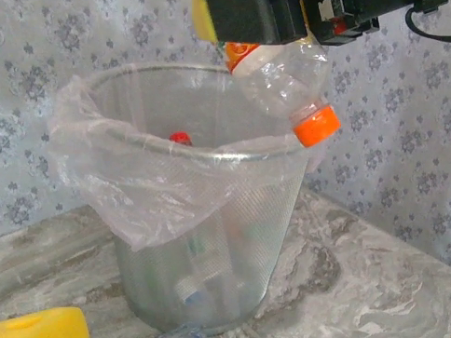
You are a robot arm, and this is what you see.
[request] If a text caption were centered exactly between the orange cap located at x=318, y=126 and the bag liner, on which side of the caption would the bag liner be: left or right?
[reply] Left.
[request] Where, left or right, would the bag liner be in a left-right mirrored copy of the picture?
[reply] Right.
[request] Which half of the picture would contain the orange cap located at x=318, y=126, left or right, after a flip that keeps the left and right edges where they are?
[reply] Right.
